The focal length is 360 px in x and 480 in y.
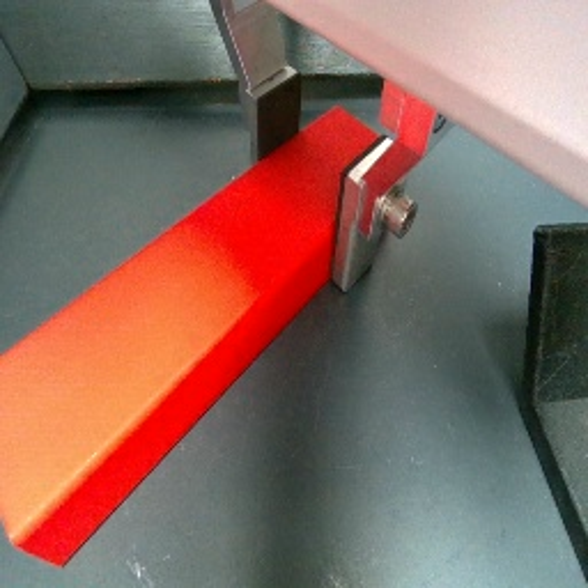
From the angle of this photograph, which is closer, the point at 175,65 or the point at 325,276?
the point at 325,276

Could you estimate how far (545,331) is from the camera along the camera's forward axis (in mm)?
107

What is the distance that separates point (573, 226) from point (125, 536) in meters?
0.144

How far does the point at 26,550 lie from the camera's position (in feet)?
0.306

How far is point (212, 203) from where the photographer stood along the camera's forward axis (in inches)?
5.77

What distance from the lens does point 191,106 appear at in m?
0.200

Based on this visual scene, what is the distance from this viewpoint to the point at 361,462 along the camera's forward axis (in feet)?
0.354

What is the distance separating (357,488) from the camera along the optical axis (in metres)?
0.104

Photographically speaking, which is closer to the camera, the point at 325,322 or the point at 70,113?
the point at 325,322

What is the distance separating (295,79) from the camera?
0.511 ft

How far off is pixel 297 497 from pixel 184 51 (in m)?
0.177

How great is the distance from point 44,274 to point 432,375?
0.148 m

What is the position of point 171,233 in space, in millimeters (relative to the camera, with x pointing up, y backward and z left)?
(18, -138, 45)

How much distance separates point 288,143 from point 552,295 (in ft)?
0.370

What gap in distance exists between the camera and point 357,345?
127 mm

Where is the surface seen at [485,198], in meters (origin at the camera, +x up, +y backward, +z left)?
(0.034, -0.168, -0.093)

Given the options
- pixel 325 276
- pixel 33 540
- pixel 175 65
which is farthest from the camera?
pixel 175 65

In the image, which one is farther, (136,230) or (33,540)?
(136,230)

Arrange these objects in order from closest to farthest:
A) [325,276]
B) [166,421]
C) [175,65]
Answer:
[166,421] → [325,276] → [175,65]

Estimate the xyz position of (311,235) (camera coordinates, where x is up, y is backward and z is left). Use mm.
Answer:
(18, -141, -9)

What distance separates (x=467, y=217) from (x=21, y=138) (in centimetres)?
21.9

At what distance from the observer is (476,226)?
0.158 meters

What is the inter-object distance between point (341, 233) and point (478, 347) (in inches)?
2.31
